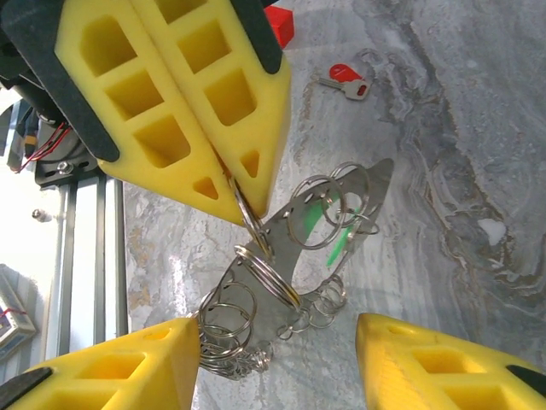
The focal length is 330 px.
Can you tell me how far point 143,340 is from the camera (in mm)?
77

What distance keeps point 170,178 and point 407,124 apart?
280mm

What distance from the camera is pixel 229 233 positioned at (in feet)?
0.921

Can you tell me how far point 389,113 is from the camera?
31.5cm

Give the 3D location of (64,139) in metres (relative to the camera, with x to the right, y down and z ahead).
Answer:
(-0.218, -0.068, 0.344)

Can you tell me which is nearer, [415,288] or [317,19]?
[415,288]

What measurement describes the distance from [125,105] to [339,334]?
210 mm

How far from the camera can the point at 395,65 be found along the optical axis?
1.121ft

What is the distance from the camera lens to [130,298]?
10.51 inches

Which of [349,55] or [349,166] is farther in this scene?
[349,55]

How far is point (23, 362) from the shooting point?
0.255 metres

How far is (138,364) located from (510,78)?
15.18 inches

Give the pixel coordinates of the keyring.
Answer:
(294,213)

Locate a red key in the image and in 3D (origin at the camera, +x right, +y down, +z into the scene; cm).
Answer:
(345,83), at (7.2, -12.3, 33.4)

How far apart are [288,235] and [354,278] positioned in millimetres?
143

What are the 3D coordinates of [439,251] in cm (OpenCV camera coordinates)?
(12.6, 3.5, 25.1)

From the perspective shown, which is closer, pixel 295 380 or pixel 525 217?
pixel 295 380

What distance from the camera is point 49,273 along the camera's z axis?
28.6cm

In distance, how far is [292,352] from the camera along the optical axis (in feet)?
0.764
